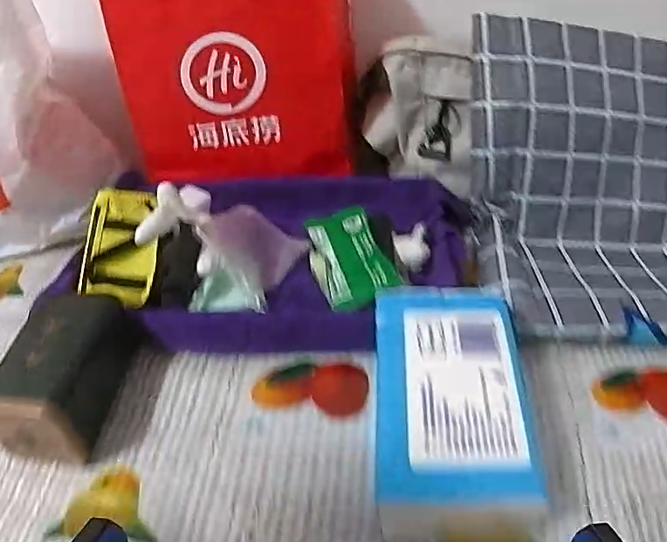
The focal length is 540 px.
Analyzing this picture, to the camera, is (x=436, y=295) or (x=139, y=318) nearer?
(x=436, y=295)

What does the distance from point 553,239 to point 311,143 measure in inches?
9.97

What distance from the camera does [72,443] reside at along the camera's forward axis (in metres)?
0.32

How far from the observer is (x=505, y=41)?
421mm

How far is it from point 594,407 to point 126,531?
32.8cm

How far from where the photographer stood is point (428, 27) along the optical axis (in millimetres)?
566

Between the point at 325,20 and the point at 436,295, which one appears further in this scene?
the point at 325,20

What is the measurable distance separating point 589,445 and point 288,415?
0.21m

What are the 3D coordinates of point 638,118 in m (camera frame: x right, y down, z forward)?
(0.282, -0.157, 0.437)

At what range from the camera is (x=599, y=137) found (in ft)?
1.45

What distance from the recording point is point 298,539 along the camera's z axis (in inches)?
11.12

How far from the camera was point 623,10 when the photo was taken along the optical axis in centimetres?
51.5

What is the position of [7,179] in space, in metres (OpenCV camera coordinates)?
(-0.330, -0.108, 0.475)

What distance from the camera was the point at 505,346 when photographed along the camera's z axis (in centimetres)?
31.5

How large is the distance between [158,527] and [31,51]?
1.485 feet

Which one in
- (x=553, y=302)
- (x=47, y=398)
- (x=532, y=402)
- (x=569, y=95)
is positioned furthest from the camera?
(x=569, y=95)

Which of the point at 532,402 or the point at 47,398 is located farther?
the point at 532,402

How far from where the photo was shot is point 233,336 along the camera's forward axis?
39.6 centimetres

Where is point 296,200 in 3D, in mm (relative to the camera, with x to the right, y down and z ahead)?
(-38, -73, 551)

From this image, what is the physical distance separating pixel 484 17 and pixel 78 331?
41.1cm

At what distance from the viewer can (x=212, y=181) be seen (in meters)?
0.56

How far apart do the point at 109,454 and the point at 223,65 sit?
1.188ft

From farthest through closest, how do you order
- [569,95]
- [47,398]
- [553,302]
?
1. [569,95]
2. [553,302]
3. [47,398]
